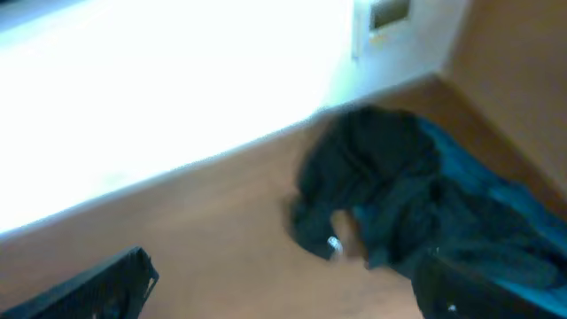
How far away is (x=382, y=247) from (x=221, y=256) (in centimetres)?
29.7

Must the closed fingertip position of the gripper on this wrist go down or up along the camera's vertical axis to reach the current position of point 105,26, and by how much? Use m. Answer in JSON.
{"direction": "up", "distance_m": 0.222}

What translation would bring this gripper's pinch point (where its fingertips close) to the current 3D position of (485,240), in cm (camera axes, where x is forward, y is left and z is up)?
(30.9, -29.1, -8.1)

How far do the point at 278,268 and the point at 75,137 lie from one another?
44.4cm

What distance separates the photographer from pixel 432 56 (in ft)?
2.203

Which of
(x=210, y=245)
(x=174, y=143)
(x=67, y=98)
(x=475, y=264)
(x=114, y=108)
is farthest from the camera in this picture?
(x=174, y=143)

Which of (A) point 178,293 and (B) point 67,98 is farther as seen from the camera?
(A) point 178,293

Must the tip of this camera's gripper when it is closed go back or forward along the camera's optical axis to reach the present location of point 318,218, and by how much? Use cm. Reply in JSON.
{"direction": "forward", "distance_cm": 42.7}

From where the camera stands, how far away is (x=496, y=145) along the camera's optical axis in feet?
1.917

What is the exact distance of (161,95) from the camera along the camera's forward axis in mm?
519

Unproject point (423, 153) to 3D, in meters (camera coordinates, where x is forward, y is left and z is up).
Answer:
(0.493, -0.245, 0.009)

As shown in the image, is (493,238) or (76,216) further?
(76,216)

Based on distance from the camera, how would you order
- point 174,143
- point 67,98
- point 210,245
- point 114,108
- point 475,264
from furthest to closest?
point 174,143 > point 210,245 > point 114,108 > point 67,98 > point 475,264

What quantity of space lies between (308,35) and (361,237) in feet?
1.249

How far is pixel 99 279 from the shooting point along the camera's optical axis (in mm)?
71

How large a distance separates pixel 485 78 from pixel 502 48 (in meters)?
0.077

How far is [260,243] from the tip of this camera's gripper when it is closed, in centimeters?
48.3

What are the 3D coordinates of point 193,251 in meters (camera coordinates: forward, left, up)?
(0.573, 0.174, -0.185)

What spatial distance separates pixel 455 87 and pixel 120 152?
30.42 inches

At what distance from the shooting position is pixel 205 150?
0.670 meters

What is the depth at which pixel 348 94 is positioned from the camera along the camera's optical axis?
687mm

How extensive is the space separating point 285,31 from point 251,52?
0.071 meters

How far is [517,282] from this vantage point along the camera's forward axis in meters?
0.386

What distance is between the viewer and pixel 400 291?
47.4cm

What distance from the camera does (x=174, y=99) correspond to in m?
0.535

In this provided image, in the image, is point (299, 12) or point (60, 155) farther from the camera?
point (60, 155)

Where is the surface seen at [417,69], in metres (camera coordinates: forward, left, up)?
(0.694, -0.332, 0.217)
